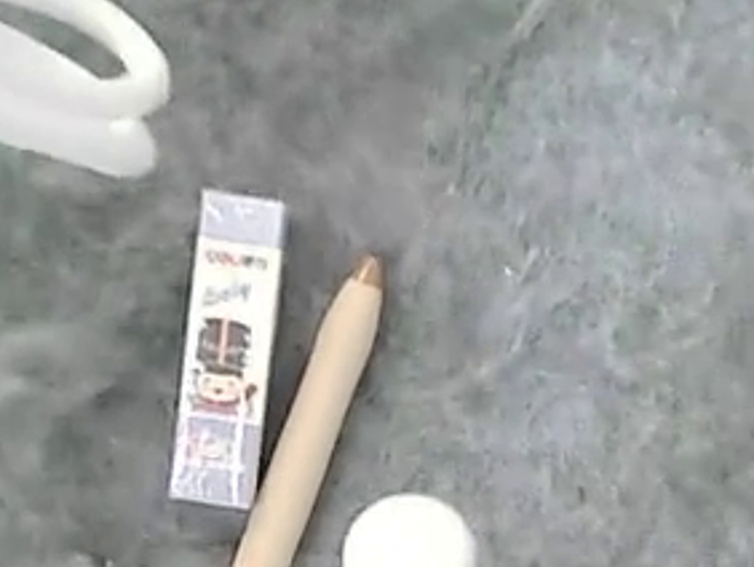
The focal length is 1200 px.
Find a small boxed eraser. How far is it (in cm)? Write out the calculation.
Location: (239, 242)
Opposite edges: (210, 504), (246, 196)
Apparent span = sqrt((246 - 210)**2 + (504 - 196)**2) = 310 px
Physical span ~ 6.1 cm
Depth = focal length * physical span / apparent span = 1200 * 6.1 / 310 = 23.6 cm
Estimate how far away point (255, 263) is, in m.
0.24
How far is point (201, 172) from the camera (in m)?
0.25
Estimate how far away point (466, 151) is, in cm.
24.6
